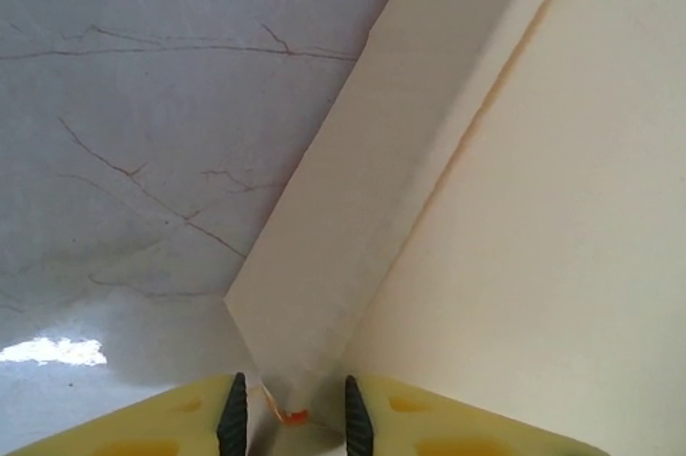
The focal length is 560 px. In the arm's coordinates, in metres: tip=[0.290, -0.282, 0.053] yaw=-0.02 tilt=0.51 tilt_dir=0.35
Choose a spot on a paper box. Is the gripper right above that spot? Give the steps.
Paper box: at (555, 250)
Going straight down, the gripper lands at: (294, 404)
Gap right in the picture ~ 0.051 m
Gap up in the picture ~ 0.021 m
Picture right, in the arm's axes = (cos(yaw), sin(yaw)) = (cos(-0.02), sin(-0.02)) = (1.000, -0.020)
Picture up, in the arm's axes = (-sin(yaw), cos(yaw)) = (0.020, 1.000)
Move = gap right * picture right + gap up * picture up = 0.051 * (1.000, -0.020) + 0.021 * (0.020, 1.000) = (0.051, 0.020) m
Target = tip + move = (0.290, -0.282) + (0.051, 0.020) = (0.341, -0.262) m
Distance to move = sqrt(0.051**2 + 0.020**2) = 0.055 m
Lined up (within 0.02 m)? 0.055 >= 0.02, so no
